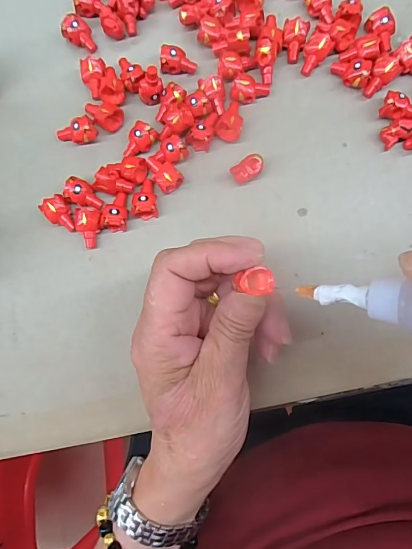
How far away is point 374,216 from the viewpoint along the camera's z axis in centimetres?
25.3

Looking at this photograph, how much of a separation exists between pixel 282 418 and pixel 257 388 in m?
0.105

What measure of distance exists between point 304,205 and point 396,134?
7.0 centimetres

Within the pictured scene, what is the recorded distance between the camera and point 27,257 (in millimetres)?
264

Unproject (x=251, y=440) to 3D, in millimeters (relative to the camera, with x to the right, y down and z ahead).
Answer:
(37, 138, 332)

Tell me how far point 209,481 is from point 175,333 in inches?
3.06

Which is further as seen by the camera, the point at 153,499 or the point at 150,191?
the point at 150,191

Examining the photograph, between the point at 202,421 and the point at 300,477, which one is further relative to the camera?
the point at 300,477

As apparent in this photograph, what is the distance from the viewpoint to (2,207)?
26.7 centimetres

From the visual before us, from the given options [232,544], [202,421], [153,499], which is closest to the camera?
[202,421]

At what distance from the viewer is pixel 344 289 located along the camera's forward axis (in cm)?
15.8

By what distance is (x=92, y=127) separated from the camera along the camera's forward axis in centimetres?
26.3

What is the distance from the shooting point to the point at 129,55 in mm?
281

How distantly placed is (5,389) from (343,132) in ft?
0.900

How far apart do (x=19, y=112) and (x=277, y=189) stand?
183mm

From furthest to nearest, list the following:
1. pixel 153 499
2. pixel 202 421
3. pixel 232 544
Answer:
pixel 232 544, pixel 153 499, pixel 202 421

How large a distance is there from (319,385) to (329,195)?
12.0 cm

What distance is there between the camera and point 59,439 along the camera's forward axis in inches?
9.84

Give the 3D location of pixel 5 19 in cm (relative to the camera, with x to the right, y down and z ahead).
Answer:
(-14.3, -18.2, 28.5)

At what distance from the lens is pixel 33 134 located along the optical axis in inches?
10.69

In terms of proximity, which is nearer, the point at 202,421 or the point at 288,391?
the point at 202,421

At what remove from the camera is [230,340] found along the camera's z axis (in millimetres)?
189

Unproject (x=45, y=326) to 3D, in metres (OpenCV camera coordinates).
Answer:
(-0.103, 0.033, 0.255)
